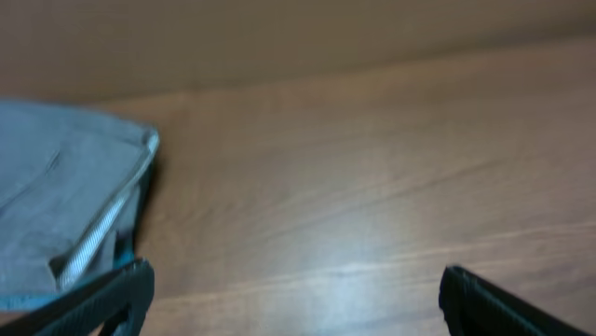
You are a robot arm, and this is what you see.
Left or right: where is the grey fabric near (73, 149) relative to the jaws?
left
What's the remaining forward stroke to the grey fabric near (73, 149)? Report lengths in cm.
28.0
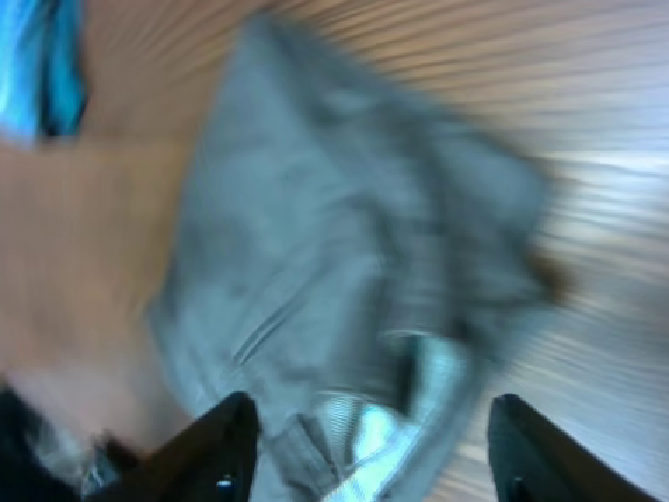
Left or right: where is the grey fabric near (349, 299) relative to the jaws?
left
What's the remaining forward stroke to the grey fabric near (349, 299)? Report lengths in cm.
15.4
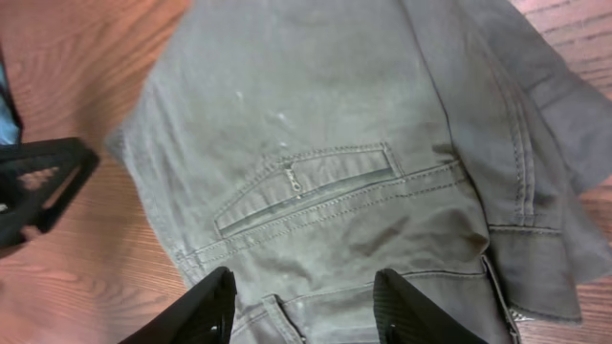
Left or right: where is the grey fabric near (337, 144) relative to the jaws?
right
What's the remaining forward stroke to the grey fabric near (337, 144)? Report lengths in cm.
11.9
